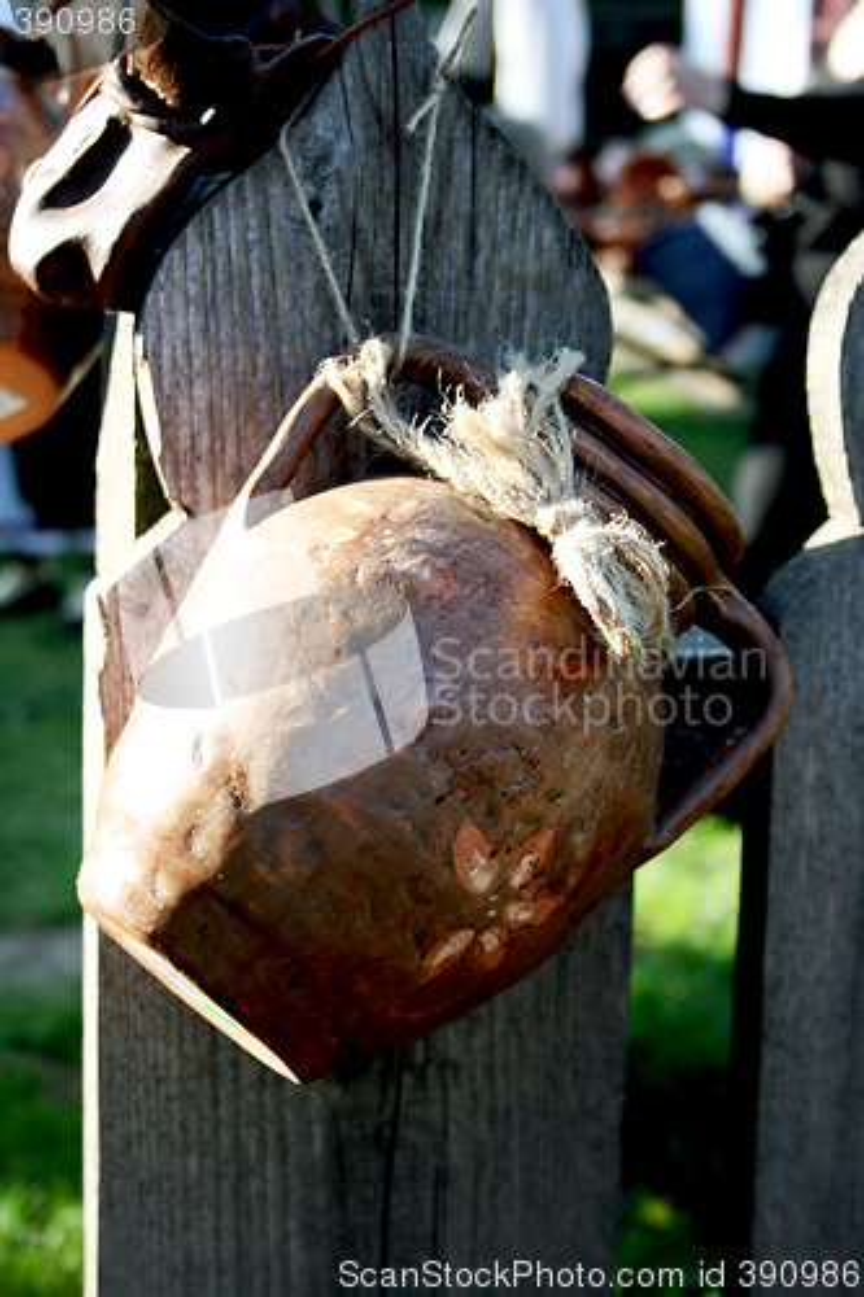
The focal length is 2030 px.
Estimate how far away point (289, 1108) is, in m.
0.559
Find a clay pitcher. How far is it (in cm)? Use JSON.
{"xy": [398, 740], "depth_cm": 44.3}
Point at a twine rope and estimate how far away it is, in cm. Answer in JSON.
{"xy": [525, 486], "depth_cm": 46.5}
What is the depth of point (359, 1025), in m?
0.461
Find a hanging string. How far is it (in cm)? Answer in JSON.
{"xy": [320, 245], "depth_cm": 51.5}
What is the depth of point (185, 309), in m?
0.513
